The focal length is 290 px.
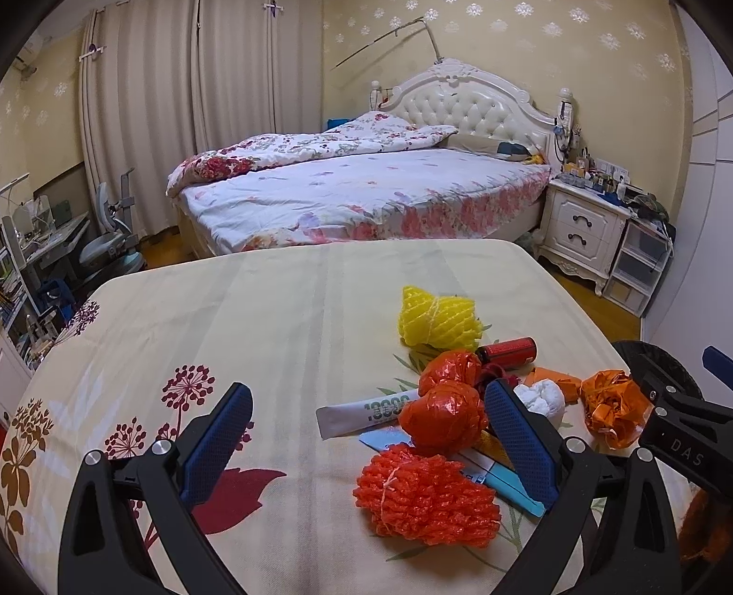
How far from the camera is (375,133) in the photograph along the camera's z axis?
76.64 inches

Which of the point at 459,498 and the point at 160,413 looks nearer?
the point at 459,498

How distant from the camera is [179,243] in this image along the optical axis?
2049 millimetres

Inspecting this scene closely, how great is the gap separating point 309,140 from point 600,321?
6.665 ft

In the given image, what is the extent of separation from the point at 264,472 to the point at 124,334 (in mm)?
274

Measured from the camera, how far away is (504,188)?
99.7 centimetres

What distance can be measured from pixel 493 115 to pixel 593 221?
1.071m

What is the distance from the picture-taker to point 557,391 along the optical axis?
0.158m

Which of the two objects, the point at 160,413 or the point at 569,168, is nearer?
the point at 160,413

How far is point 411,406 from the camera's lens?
149mm

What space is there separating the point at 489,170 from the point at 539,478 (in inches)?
53.04

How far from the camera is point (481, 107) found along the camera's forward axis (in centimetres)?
168.9

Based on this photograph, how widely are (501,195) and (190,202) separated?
46.90 inches

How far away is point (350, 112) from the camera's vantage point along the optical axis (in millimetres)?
2770

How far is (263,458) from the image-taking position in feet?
0.550

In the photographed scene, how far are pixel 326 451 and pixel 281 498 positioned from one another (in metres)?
0.046

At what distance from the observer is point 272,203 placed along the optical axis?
0.634 meters

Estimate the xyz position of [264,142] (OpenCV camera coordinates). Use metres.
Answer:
(-0.649, -0.992, 1.566)

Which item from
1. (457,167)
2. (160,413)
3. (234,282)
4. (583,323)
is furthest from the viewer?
(457,167)

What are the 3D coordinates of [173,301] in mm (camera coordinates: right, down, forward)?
(-258, 4, 323)

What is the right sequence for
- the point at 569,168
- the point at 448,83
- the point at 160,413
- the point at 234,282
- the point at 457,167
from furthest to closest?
the point at 448,83
the point at 569,168
the point at 457,167
the point at 234,282
the point at 160,413

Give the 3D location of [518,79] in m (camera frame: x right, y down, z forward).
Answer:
(1.086, -1.583, 1.409)

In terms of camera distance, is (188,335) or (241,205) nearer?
(188,335)
